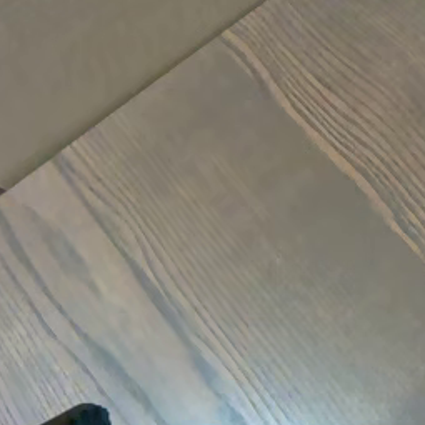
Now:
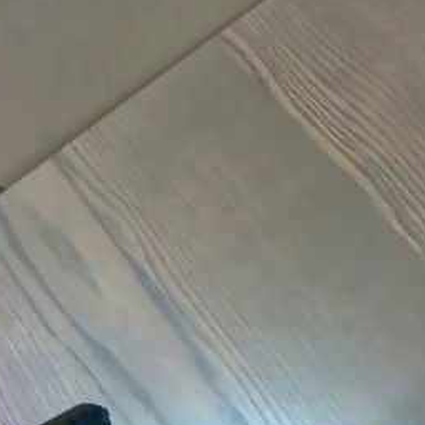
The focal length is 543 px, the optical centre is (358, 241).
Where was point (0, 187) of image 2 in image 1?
[0, 189]
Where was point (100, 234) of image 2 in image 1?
[100, 235]
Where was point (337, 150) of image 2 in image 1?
[337, 152]
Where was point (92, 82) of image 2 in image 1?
[92, 84]
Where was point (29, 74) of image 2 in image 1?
[29, 76]
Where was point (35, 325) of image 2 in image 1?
[35, 327]
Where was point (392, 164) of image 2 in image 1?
[391, 166]
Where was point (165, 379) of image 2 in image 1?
[165, 380]
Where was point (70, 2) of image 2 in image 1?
[71, 4]
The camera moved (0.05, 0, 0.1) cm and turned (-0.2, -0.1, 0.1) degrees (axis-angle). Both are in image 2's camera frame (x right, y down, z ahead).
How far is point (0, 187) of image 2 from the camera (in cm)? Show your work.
In image 1: (0, 189)
Lens distortion: small
Without the rotation = (0, 189) rotated by (0.2, 0.1, -0.1) degrees = (1, 188)
Disparity in x = 1 - 0 = 1 px, too small to triangulate
Depth: about 47.8 cm
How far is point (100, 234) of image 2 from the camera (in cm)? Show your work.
In image 1: (100, 235)
Lens distortion: small
Without the rotation = (100, 235) rotated by (0.2, 0.1, -0.1) degrees = (101, 234)
Disparity in x = 101 - 100 = 1 px, too small to triangulate
Depth: about 46.4 cm
